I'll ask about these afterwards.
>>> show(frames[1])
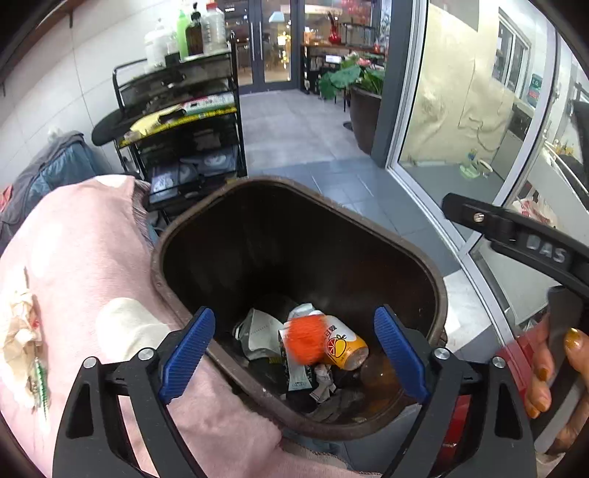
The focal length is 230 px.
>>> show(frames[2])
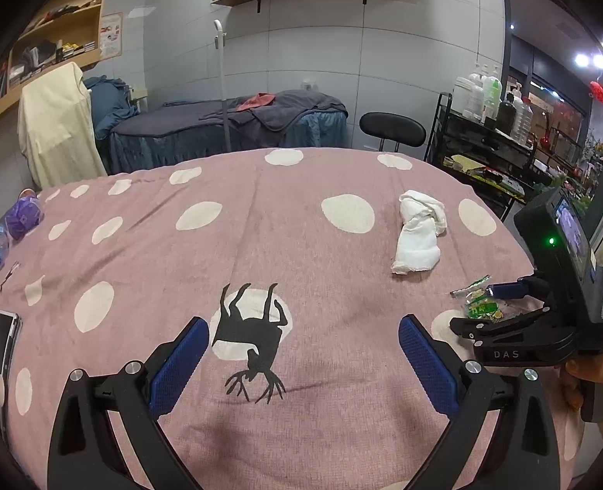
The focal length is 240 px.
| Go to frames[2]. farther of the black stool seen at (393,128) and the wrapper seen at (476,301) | The black stool |
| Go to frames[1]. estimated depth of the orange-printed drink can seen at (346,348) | 32.9 centimeters |
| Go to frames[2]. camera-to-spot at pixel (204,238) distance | 26.0 centimeters |
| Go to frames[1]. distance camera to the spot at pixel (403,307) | 25.1 centimeters |
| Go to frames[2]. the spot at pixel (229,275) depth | 21.6 centimeters |
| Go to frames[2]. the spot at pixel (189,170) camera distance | 42.9 centimeters |
